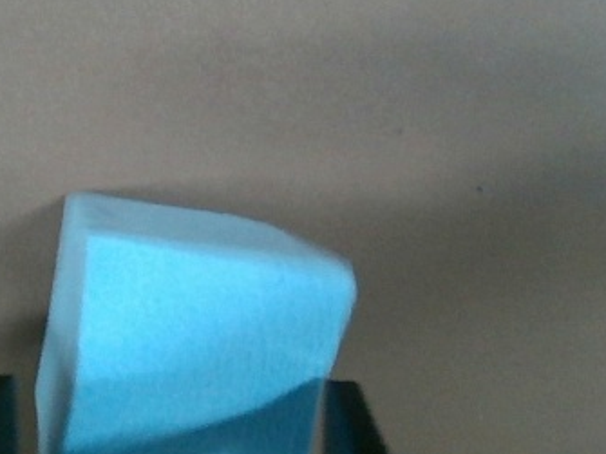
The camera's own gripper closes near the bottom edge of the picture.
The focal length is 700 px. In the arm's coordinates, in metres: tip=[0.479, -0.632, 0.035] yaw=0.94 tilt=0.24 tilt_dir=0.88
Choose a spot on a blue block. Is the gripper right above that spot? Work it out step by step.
Blue block: at (189, 368)
Spot straight below the gripper: (169, 435)
Gap right in the picture ≈ 0.003 m
Gap up in the picture ≈ 0.022 m
Picture right, in the arm's axes = (cos(yaw), sin(yaw)) = (cos(0.94), sin(0.94)) = (0.590, 0.808)
Picture up, in the arm's axes = (-sin(yaw), cos(yaw)) = (-0.808, 0.590)
Move = gap right · picture right + gap up · picture up = 0.003 · (0.590, 0.808) + 0.022 · (-0.808, 0.590) = (-0.016, 0.015) m
Goal = tip + move = (0.479, -0.632) + (-0.016, 0.015) = (0.463, -0.617) m
Distance to move = √((-0.016)² + 0.015²) = 0.022 m
Lined up (within 0.02 m)? 0.022 ≥ 0.02, so no
